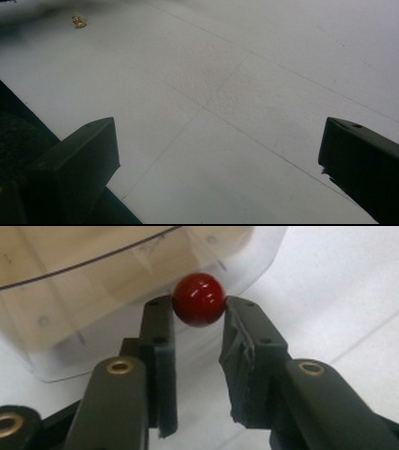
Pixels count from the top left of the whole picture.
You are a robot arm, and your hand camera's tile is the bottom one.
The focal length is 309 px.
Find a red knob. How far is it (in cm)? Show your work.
Location: (199, 299)
Edges: (172, 299), (224, 299)
Size in pixels = 224 - 172 = 52 px
Physical size ≈ 2.1 cm
Distance from the camera = focal length * physical size / size in pixels = 309 * 2.1 / 52 = 12.5 cm
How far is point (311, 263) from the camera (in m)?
0.177
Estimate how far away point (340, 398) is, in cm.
7.0
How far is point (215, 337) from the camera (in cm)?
15.7
